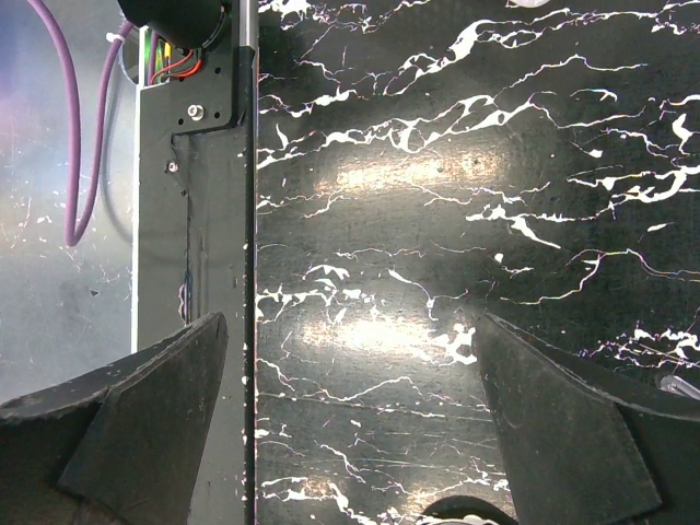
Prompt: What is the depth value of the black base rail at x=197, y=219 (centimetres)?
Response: The black base rail at x=197, y=219 sits about 38.4 centimetres away.

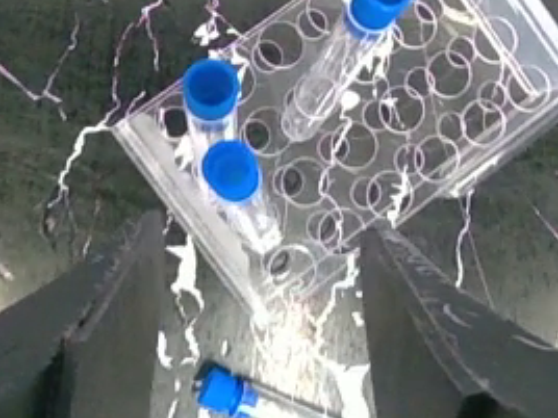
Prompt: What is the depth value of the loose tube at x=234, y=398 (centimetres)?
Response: The loose tube at x=234, y=398 sits about 27.0 centimetres away.

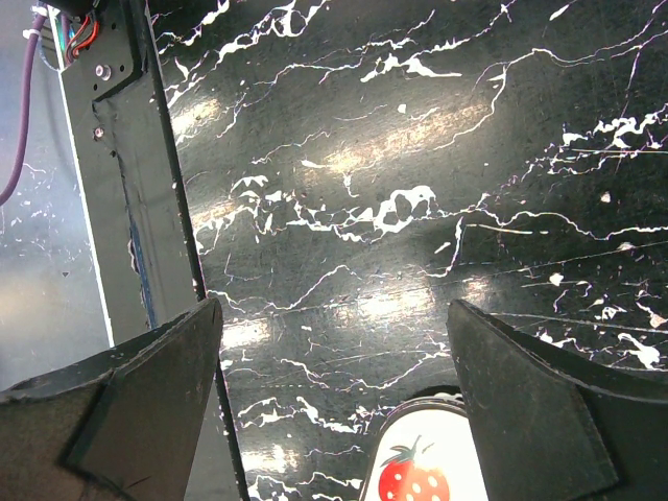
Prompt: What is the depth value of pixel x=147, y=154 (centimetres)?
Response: Pixel x=147, y=154 sits about 36.1 centimetres away.

